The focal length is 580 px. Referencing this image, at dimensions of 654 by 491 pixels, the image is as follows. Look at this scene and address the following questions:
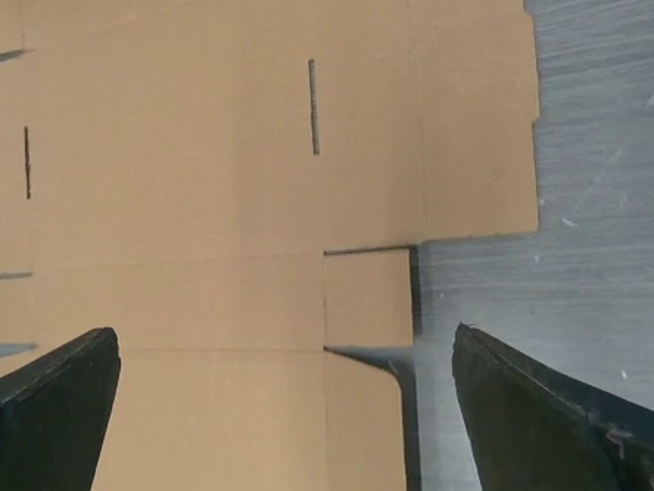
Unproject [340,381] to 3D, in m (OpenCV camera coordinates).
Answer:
(0.008, 0.083, 0.351)

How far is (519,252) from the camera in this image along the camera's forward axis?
1.039ft

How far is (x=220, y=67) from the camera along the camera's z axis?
39.1 centimetres

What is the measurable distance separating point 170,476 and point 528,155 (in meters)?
0.314

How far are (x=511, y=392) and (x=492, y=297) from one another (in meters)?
0.216

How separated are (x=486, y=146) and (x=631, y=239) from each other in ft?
0.283

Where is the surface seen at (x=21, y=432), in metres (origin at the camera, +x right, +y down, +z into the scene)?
(-0.052, 0.032, 0.093)

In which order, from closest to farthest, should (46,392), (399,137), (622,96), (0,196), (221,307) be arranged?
1. (46,392)
2. (622,96)
3. (399,137)
4. (221,307)
5. (0,196)

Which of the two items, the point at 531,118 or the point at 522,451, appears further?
the point at 531,118

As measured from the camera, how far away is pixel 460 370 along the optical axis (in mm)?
145

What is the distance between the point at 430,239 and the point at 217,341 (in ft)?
0.518

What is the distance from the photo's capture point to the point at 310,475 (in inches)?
14.06

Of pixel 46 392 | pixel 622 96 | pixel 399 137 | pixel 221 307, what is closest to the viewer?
pixel 46 392

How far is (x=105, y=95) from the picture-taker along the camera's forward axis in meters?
0.429

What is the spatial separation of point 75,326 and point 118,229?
3.40 inches

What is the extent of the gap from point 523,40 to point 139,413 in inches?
13.65

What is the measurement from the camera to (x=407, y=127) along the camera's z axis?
1.121ft

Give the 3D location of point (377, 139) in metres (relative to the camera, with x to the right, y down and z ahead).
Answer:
(0.030, -0.062, 0.348)

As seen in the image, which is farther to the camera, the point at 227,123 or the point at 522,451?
the point at 227,123

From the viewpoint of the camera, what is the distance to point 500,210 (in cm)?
32.0

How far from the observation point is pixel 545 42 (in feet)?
1.033

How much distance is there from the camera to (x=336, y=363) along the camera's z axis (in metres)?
0.353

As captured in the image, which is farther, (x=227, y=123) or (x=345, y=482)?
(x=227, y=123)
